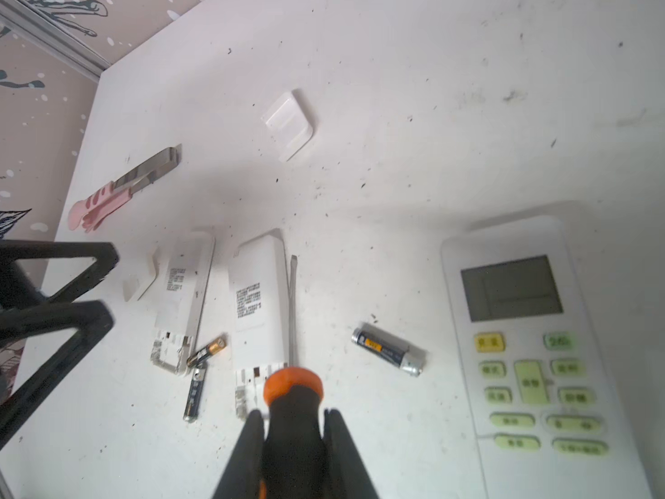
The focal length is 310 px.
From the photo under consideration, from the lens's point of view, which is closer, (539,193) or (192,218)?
(539,193)

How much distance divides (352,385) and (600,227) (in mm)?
149

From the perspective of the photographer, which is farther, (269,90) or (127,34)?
(127,34)

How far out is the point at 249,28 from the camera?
34.3 cm

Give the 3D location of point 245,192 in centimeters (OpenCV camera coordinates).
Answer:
(-8.5, -5.2, 28.6)

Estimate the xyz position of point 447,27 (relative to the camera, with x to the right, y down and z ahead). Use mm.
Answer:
(77, -142, 221)

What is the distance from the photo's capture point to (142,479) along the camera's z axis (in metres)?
0.27

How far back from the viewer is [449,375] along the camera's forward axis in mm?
174

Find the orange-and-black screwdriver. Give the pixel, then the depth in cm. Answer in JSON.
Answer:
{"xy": [292, 407], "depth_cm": 9.0}

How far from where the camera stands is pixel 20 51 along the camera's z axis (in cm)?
51.3

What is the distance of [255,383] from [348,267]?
10.3cm

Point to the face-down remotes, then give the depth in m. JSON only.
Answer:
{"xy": [179, 305], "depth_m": 0.271}

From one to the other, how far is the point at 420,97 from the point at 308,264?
134 mm

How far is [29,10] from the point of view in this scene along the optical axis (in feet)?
1.63

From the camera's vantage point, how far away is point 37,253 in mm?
184

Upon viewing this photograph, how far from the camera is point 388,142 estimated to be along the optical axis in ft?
0.73

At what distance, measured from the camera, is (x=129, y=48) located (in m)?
0.56

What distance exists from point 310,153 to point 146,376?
27.1 centimetres
